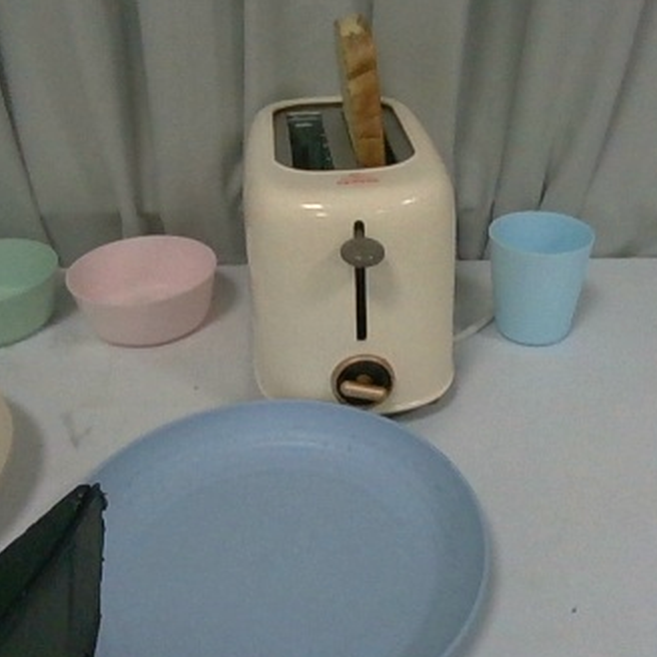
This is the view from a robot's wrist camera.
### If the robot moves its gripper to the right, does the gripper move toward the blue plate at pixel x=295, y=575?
nope

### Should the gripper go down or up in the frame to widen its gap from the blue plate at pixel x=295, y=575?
up

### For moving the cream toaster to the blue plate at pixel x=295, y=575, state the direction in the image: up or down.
down

